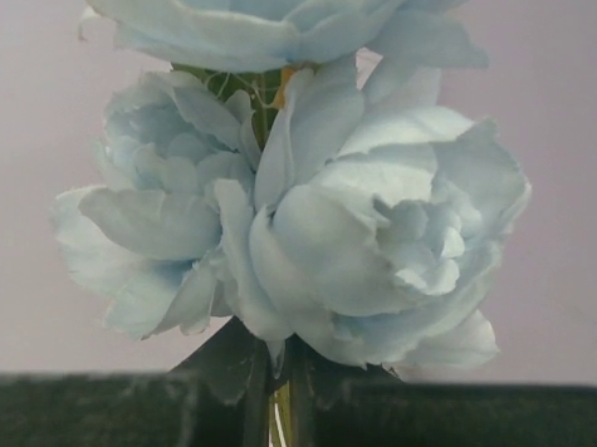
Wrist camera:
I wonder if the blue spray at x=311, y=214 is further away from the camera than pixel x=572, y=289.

No

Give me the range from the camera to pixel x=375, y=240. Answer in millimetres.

79 millimetres

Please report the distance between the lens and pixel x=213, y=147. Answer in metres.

0.099 metres

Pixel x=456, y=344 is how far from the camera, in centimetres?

9.9 centimetres

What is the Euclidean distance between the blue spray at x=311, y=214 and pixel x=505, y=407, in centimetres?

5.2 centimetres

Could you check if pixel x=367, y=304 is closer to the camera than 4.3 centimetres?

No

